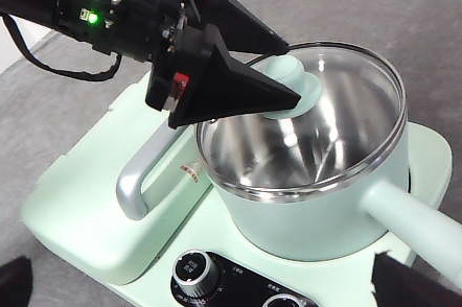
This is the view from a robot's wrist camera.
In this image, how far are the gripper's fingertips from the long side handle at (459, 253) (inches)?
roughly 7.9in
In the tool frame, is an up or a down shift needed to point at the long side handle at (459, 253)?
down
